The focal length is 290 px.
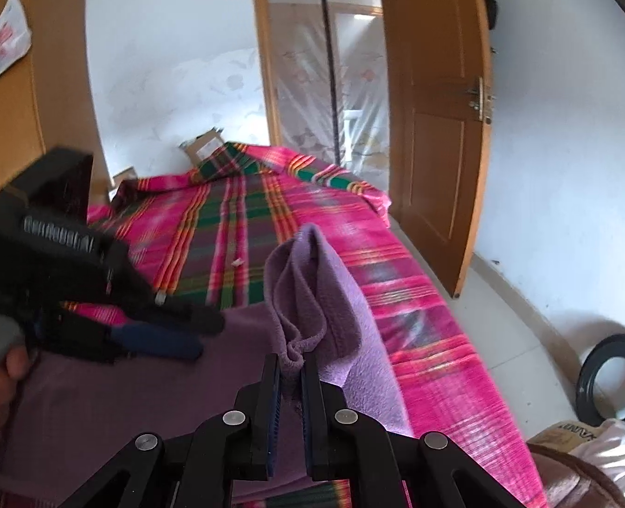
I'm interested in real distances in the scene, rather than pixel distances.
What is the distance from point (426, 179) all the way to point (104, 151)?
1.791m

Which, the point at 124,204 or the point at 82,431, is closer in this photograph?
the point at 82,431

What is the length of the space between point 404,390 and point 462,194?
1.157 m

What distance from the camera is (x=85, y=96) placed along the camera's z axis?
3.212 ft

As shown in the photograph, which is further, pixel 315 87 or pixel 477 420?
pixel 315 87

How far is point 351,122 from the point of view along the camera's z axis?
1.784 m

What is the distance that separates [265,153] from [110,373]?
0.517m

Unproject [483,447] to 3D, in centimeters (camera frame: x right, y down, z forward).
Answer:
(10.0, 10.4, 11.3)

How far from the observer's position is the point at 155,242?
0.361 metres

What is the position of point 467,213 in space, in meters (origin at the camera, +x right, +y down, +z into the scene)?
(0.652, -0.187, 1.081)

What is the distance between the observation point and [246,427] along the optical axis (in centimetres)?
6.5

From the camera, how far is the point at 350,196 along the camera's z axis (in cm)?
45.6

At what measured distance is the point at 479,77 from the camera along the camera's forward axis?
775 mm

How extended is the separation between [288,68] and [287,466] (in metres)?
1.886

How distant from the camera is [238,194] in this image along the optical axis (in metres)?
0.508

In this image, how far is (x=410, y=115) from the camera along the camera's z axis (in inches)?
57.29

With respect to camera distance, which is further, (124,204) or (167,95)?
(167,95)
